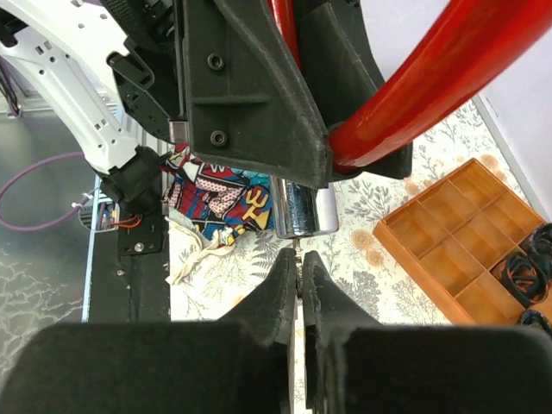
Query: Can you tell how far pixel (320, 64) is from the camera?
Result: Close to 14.0cm.
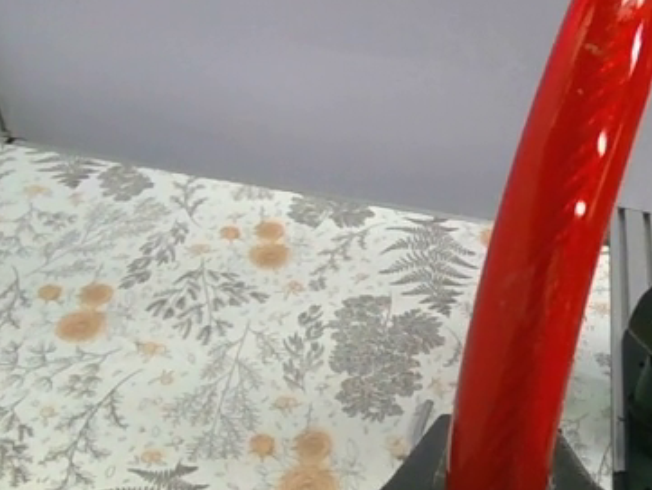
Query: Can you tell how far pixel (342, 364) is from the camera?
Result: Close to 69.1cm.
